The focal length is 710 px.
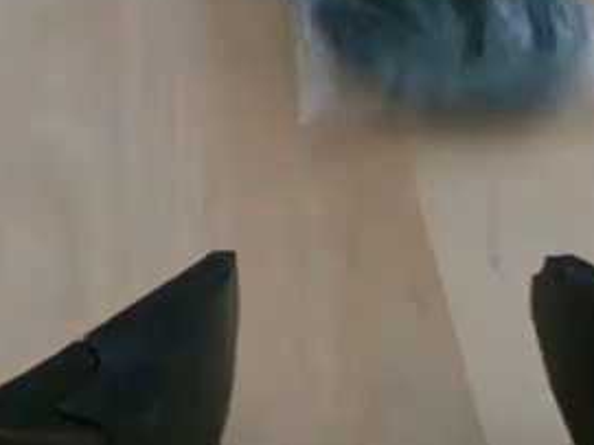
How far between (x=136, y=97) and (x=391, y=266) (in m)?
0.08

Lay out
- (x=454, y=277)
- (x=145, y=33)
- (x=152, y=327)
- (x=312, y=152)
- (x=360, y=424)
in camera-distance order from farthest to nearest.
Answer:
(x=145, y=33), (x=312, y=152), (x=454, y=277), (x=360, y=424), (x=152, y=327)

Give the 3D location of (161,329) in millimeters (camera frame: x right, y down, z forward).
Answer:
(-15, 12, 80)

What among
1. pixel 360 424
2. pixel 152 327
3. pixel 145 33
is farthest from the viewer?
pixel 145 33

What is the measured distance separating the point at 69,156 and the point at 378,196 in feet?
0.25

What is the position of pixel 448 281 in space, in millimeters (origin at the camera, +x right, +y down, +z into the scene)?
(32, 12, 150)

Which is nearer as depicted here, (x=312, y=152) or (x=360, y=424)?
(x=360, y=424)

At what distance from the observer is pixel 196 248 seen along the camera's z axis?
15.7cm

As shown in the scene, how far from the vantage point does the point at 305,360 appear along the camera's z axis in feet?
0.46

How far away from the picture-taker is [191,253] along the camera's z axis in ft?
0.51

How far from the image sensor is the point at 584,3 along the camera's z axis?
0.21m

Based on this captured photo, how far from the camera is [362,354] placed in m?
0.14

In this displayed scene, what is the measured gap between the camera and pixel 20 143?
0.18 metres

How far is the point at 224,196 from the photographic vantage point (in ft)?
0.55

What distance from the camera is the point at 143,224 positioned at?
6.35 inches

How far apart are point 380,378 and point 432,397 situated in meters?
0.01

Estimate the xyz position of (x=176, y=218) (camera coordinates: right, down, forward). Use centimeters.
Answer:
(-2.7, -0.1, 16.3)

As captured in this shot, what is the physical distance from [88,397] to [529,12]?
0.568 ft

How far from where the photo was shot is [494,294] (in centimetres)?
14.8

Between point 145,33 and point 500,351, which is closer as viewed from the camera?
point 500,351

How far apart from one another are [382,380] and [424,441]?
0.01 metres

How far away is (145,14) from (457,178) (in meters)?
0.11

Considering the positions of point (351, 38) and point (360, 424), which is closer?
point (360, 424)
